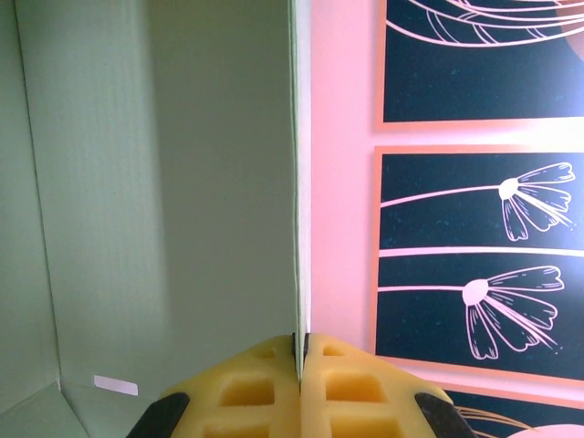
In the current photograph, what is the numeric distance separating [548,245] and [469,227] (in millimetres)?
101

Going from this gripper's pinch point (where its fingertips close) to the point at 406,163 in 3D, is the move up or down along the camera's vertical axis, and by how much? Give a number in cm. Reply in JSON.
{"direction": "up", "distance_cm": 11.6}

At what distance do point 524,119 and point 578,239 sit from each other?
17.0 cm

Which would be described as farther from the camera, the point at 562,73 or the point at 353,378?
the point at 562,73

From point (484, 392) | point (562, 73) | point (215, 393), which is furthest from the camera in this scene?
point (484, 392)

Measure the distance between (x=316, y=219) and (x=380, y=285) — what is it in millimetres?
137

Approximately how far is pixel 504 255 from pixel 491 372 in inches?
6.92

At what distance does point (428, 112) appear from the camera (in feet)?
1.584

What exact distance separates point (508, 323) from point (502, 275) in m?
0.071

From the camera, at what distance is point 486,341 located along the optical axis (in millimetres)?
512

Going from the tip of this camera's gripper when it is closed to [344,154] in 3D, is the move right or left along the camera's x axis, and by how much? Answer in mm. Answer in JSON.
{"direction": "right", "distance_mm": 74}

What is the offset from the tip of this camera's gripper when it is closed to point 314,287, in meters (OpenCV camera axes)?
(0.033, 0.066, 0.466)

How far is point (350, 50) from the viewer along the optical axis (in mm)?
494

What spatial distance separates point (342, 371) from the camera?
0.070m

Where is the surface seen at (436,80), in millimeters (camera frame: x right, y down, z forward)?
(192, -188, 474)

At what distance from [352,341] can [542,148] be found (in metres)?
0.375

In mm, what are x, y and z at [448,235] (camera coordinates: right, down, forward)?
(219, 18, 502)

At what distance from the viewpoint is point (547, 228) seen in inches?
18.45

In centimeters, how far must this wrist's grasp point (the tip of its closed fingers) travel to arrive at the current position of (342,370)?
2.5

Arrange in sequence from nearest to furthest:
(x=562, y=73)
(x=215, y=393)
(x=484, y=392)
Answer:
(x=215, y=393) < (x=562, y=73) < (x=484, y=392)

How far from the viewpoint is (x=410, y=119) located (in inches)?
19.30

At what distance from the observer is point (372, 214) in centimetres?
52.3

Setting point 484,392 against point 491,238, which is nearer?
point 491,238

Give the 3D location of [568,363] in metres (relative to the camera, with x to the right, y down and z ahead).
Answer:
(0.378, 0.193, 0.489)

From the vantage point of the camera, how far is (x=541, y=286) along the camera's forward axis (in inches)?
18.96

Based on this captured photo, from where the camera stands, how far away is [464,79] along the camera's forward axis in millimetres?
466

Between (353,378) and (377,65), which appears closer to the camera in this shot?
(353,378)
